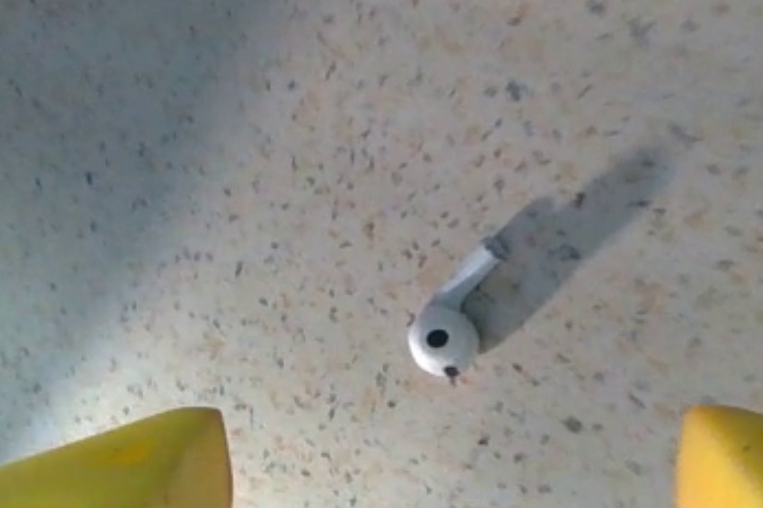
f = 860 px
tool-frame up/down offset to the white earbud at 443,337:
down 51 millimeters
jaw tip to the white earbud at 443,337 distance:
96 millimeters
